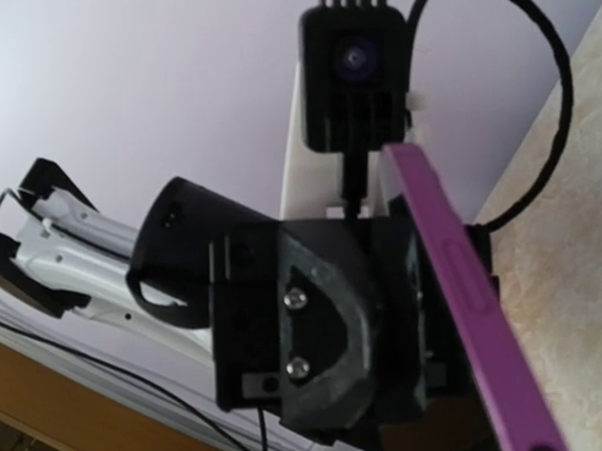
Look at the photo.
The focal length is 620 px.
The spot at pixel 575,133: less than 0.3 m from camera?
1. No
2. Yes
1

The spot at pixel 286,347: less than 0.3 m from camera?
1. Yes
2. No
1

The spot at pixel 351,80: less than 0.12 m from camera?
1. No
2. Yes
1

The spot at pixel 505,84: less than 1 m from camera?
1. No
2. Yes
2

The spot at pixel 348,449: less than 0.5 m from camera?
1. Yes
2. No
2

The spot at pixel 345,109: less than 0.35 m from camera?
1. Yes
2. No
1

